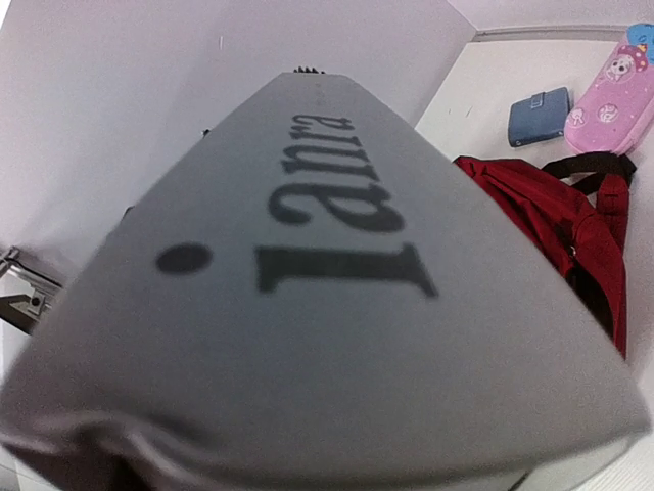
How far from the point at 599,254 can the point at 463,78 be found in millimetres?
535

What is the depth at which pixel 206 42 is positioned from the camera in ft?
1.93

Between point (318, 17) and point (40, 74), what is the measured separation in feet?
1.95

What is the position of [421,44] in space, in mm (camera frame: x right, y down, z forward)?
(231, -456, 686)

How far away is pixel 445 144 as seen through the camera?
2.060 ft

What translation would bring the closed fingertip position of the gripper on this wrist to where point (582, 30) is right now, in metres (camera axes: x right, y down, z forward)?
(0.435, -0.410, 0.299)

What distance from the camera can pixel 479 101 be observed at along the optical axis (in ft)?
1.89

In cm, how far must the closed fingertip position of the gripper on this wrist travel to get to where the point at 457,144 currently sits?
60.8

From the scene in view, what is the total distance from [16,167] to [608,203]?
1038 millimetres

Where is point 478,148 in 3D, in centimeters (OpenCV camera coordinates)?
(26.8, -16.4, 53.7)

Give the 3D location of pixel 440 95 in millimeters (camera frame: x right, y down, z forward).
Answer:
(268, -333, 700)

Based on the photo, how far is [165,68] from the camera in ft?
1.93

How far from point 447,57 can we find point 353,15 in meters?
0.25

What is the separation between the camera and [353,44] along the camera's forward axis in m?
0.66

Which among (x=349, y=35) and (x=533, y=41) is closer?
(x=533, y=41)

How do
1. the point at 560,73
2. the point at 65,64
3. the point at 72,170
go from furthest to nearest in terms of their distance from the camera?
1. the point at 72,170
2. the point at 65,64
3. the point at 560,73

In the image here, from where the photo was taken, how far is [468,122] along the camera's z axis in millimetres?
588

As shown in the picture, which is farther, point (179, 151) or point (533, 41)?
point (179, 151)

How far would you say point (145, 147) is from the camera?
2.120 feet

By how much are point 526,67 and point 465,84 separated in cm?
16.1

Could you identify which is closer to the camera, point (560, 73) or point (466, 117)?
point (560, 73)

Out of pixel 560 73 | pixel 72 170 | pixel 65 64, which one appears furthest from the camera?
pixel 72 170

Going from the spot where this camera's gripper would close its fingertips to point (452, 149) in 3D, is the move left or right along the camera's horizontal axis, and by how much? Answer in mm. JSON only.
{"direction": "right", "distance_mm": 242}

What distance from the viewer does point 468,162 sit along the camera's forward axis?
0.45 meters

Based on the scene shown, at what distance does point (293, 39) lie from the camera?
24.65 inches

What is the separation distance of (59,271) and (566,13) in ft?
3.91
